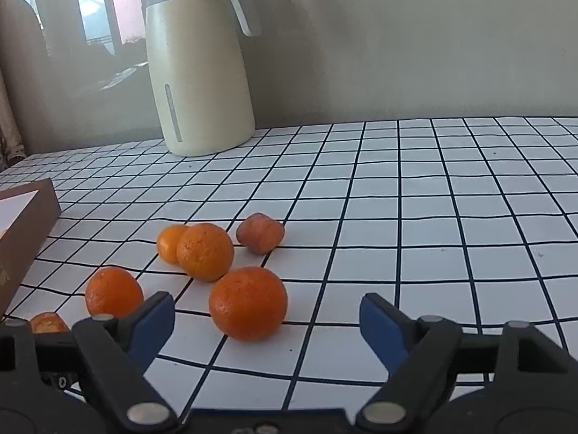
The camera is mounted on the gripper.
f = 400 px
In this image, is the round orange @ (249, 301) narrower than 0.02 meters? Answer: Nope
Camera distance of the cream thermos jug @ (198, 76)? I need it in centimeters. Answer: About 49 centimeters
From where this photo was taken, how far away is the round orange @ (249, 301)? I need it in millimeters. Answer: About 203 millimeters
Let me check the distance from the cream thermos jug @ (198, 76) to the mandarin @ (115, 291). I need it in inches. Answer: About 13 inches
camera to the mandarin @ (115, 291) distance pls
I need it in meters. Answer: About 0.23 meters
